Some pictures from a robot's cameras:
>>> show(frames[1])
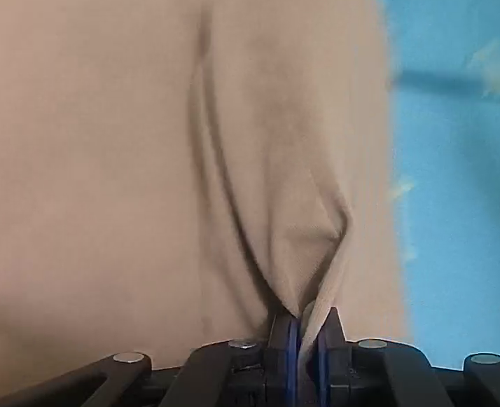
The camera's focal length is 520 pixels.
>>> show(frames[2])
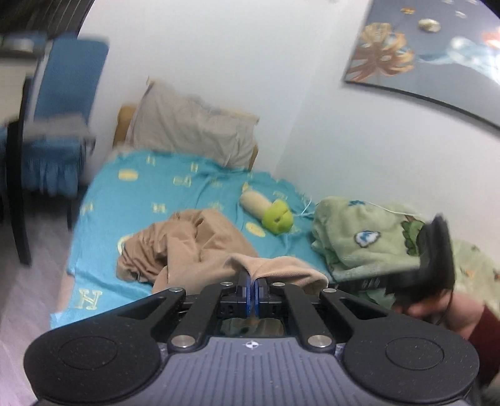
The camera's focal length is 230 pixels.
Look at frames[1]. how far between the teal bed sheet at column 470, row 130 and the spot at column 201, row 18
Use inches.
8 in
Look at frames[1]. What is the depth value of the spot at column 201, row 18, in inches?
9 in
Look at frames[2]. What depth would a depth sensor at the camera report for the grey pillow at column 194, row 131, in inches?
42 in
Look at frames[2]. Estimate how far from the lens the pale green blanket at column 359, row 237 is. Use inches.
22 in
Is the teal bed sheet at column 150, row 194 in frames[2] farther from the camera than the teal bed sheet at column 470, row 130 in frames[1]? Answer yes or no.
Yes
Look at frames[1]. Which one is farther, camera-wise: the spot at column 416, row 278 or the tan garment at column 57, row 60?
The spot at column 416, row 278
